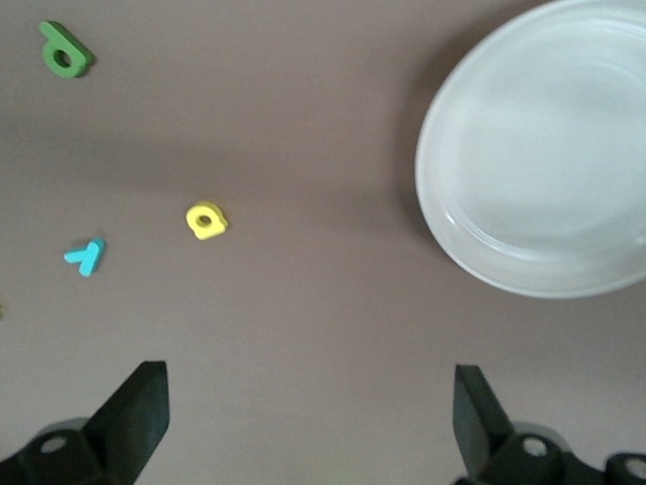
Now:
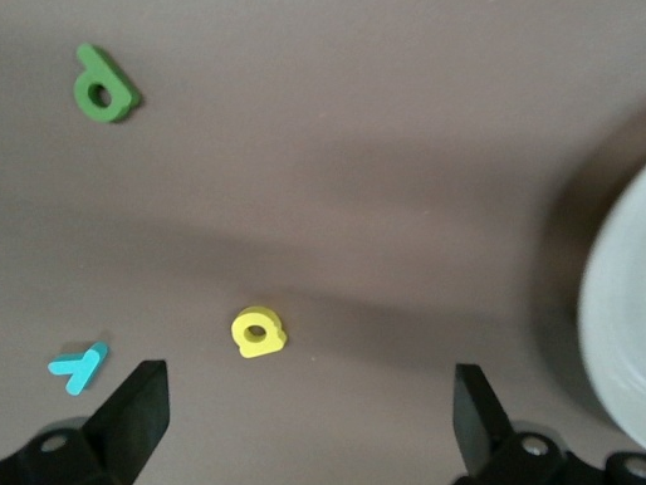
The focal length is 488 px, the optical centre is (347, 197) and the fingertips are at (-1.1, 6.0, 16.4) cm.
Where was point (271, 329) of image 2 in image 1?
[214, 217]
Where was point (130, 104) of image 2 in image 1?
[86, 63]
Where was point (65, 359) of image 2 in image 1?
[75, 251]
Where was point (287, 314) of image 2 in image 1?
[225, 203]
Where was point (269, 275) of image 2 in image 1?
[208, 177]
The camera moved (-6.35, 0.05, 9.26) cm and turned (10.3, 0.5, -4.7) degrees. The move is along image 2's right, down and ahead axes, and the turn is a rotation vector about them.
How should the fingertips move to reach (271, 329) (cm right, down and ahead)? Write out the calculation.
Match in image 1: (214, 217)
Lens distortion: small
Corrected for the turn = (214, 217) rotated by (-10.3, -0.5, 4.7) degrees = (202, 295)
Disparity in x = 202 - 271 = -69 px
Pixels from centre = 202 - 347 = -145 px
Depth = (focal length × move right - pixels from centre × move ahead) / disparity = (488 × (-6.35) - (-145) × 9.26) / (-69) = (-3098.8 - (-1342.7)) / (-69) = -1756.1 / (-69) = 25.5 cm
Right of the camera = (x - centre x) × depth / focal length = (271 - 347) × 25.5 / 488 = -4.0 cm
Down from the camera = (y - centre y) × depth / focal length = (329 - 197) × 25.5 / 488 = 6.9 cm
Offset = (right, down, depth) - fingertips = (-4.0, 6.9, 25.5) - (-1.1, 6.0, 16.4) = (-2.9, 0.9, 9.1) cm
Would closing now pinch that exact spot? no
